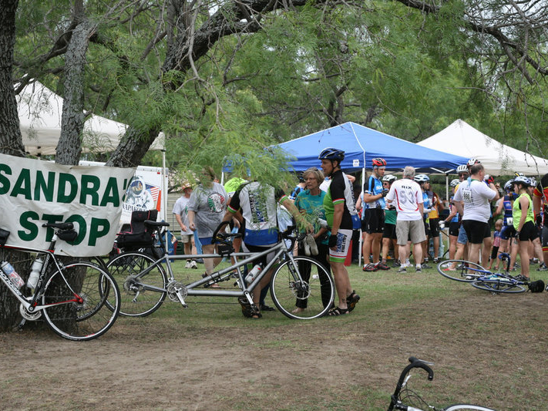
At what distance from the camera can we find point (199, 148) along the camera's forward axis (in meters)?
5.12

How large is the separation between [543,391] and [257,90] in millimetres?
3916

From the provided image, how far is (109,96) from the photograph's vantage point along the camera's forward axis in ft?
21.0

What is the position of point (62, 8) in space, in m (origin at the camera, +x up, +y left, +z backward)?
(2.60, 2.79, -8.80)

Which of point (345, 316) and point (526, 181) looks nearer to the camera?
point (345, 316)

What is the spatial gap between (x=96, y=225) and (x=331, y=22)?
10.1 feet

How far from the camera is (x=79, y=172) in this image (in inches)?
264

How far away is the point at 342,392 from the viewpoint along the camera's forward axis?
4.72 m

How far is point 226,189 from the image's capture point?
1210 cm

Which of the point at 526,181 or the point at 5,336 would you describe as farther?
the point at 526,181

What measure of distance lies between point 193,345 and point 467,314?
3417mm

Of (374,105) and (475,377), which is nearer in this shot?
(475,377)

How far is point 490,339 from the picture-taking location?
663 cm

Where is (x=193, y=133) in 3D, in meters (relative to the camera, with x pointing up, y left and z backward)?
(0.59, 0.66, -5.41)

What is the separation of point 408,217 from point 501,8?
6.43 meters

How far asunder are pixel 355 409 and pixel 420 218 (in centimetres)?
866

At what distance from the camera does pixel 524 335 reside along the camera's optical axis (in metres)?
6.85

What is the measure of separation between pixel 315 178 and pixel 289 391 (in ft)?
11.6

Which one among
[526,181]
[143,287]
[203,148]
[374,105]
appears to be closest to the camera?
[203,148]

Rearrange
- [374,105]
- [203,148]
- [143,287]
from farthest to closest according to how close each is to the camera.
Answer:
[143,287] > [374,105] > [203,148]

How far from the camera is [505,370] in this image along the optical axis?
5505 millimetres

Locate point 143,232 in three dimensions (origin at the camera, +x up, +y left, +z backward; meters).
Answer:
(-0.42, 2.05, -10.47)

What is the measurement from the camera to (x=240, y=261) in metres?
7.81
